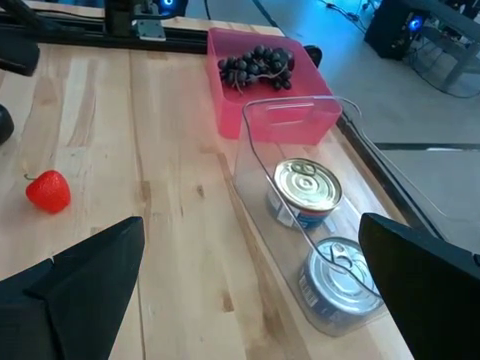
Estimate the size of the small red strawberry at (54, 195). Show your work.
Real size ≈ 4.0 cm
Opposite edges: (36, 178), (65, 206)
Apparent size = √((65 − 36)² + (206 − 178)²) = 40 px
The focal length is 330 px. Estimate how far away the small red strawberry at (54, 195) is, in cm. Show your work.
Distance from the camera = focal length × real size / apparent size = 330 × 4.0 / 40 = 33.0 cm
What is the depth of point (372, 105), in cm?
250.1
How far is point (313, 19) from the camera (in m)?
3.686
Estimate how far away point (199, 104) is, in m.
0.542
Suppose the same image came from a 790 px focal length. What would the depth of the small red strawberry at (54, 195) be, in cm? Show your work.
Distance from the camera = focal length × real size / apparent size = 790 × 4.0 / 40 = 79.0 cm
